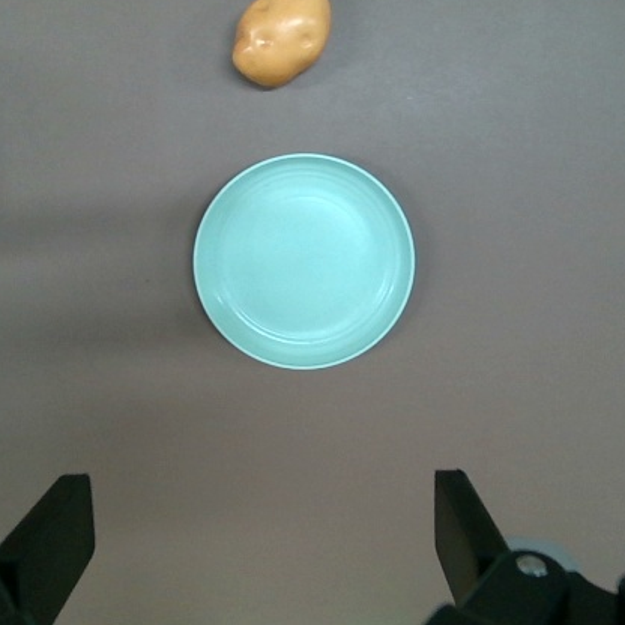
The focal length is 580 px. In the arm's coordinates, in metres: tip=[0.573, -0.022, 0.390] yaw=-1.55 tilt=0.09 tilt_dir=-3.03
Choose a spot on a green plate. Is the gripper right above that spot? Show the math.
Green plate: pixel (304, 259)
Where the gripper would land: (293, 235)
Gap right in the picture ~ 0.010 m
Gap up in the picture ~ -0.022 m
Picture right, in the arm's axes = (cos(yaw), sin(yaw)) = (cos(-1.55), sin(-1.55)) = (0.021, -1.000)
Picture up, in the arm's axes = (-sin(yaw), cos(yaw)) = (1.000, 0.021)
Move = gap right * picture right + gap up * picture up = 0.010 * (0.021, -1.000) + (-0.022) * (1.000, 0.021) = (-0.022, -0.010) m
New position = tip + move = (0.573, -0.022) + (-0.022, -0.010) = (0.551, -0.032) m
Distance to move = sqrt((-0.022)**2 + (-0.010)**2) = 0.024 m
Lined up (within 0.02 m)? 0.024 >= 0.02, so no
